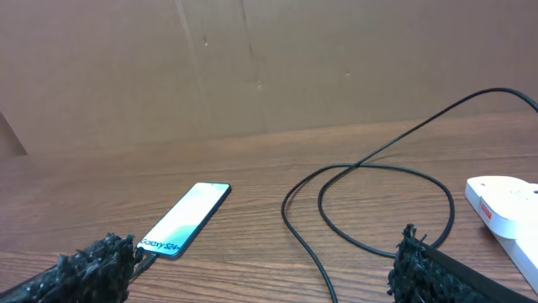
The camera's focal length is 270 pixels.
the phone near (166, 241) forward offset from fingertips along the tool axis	8.5 in
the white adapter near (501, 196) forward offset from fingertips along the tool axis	6.2 in
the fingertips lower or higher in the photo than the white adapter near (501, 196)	Lower
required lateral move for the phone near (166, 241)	Left
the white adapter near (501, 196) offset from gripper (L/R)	9.2 in right
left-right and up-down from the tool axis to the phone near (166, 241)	5.5 in left, then 7.8 in down
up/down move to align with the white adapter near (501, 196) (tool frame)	3.3 in down
